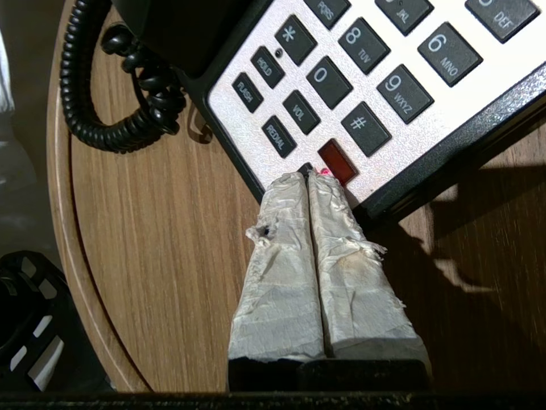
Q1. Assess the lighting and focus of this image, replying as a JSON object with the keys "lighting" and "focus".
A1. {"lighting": "uneven, with bright areas and dark shadows on the right", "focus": "mostly clear, slightly soft"}

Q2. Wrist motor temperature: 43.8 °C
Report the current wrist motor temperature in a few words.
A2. 43.8 °C

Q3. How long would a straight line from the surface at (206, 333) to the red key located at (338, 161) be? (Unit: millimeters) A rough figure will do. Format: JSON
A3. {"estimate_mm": 131}

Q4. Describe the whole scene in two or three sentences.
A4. A gripper with two fingers wrapped in worn, pale tape reaches over a wood-grain table toward a telephone with dark buttons and one red button. A coiled black cord lies to the left of the phone, near the table's curved edge. Dark shadows fall across the table on the right.

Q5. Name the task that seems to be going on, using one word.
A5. Pressing

